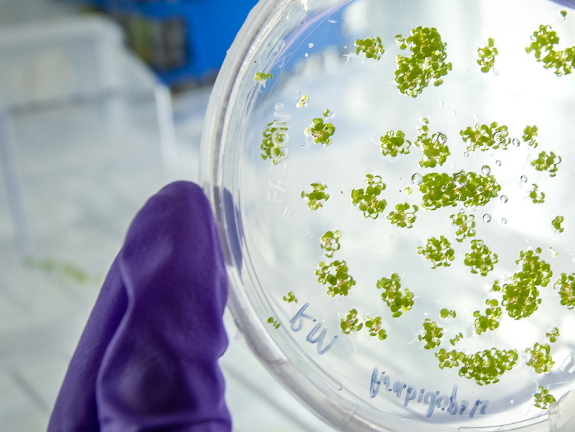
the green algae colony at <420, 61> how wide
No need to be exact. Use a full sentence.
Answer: Width-wise, the green algae colony at <420, 61> comes in at 8 millimetres.
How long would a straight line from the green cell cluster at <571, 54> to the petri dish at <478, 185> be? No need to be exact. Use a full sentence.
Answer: The straight-line distance between the green cell cluster at <571, 54> and the petri dish at <478, 185> is 26 millimetres.
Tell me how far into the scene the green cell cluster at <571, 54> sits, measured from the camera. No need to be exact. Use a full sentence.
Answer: Relative to the camera, the green cell cluster at <571, 54> sits at a depth of 195 millimetres.
